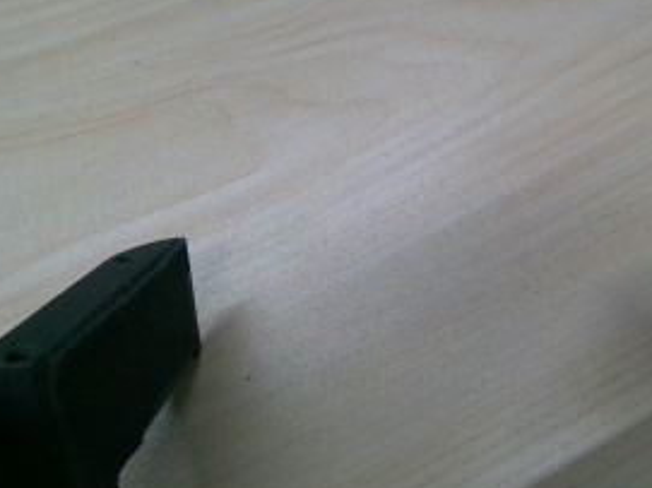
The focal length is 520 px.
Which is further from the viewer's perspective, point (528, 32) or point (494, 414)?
point (528, 32)

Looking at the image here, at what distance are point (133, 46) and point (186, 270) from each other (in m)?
0.080

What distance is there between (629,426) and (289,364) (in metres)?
0.062

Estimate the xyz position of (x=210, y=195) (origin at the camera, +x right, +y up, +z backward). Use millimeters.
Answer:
(-25, 11, -118)

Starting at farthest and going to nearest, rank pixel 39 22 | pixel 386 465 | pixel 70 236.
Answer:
pixel 39 22 > pixel 70 236 > pixel 386 465

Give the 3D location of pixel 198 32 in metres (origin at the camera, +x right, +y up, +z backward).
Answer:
(-0.033, 0.055, -0.139)

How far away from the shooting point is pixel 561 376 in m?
0.092

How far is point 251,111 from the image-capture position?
12.6cm

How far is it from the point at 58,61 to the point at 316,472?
0.118m

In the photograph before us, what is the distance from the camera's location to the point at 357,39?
0.132 meters

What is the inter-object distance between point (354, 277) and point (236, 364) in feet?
0.091

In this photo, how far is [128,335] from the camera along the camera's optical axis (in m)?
0.074

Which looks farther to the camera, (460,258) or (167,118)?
(167,118)

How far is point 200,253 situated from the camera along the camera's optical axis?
0.112 metres

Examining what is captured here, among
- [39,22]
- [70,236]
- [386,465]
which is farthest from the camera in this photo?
[39,22]

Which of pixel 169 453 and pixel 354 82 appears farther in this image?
pixel 354 82

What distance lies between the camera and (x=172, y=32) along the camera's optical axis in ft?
0.460

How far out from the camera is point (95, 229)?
0.118 meters

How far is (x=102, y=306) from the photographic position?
7.1 centimetres

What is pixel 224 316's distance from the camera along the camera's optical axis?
106mm

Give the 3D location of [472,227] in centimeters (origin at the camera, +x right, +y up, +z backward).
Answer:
(3.1, 0.4, -10.6)

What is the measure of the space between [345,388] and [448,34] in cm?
9.0
